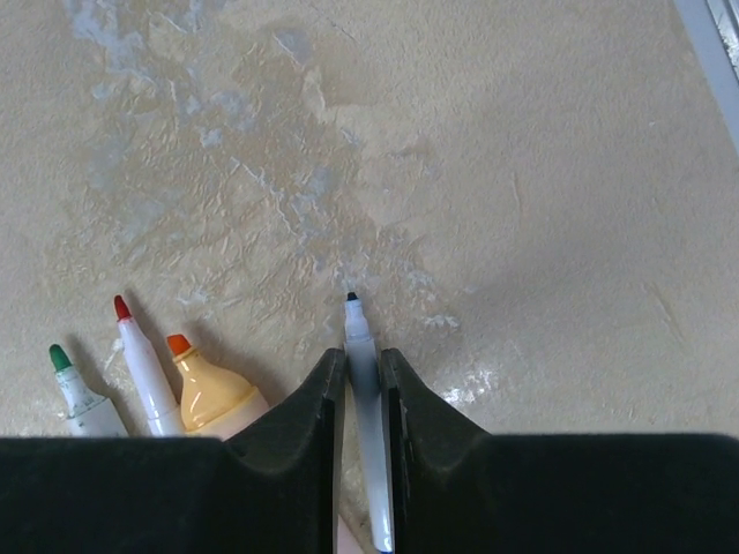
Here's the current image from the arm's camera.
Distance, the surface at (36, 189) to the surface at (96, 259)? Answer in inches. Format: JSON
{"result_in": 1.0}

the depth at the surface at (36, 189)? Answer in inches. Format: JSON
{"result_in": 5.4}

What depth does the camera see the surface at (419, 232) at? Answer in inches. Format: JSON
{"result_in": 6.0}

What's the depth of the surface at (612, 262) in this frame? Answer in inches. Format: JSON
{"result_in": 6.3}

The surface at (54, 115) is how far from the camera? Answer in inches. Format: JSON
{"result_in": 5.4}

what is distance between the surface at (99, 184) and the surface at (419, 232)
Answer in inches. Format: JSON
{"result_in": 3.6}

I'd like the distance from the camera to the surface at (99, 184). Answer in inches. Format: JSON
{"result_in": 5.5}

